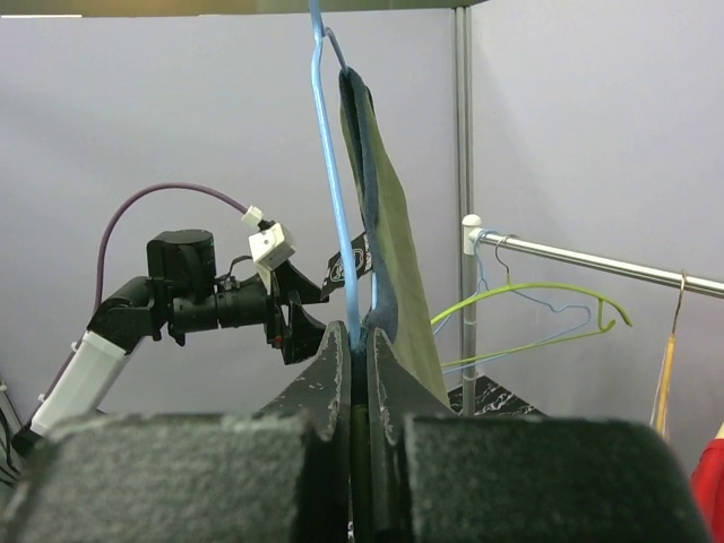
- How far from the camera would you say the surface at (221, 397) is? I need it in cm. No need to be exact.
= 97
- In this picture, how far from the camera is the surface at (141, 313)? I need it in cm. No need to be exact.
= 50
- please estimate depth for the surface at (460, 336)
I need it in cm. No need to be exact.
= 127
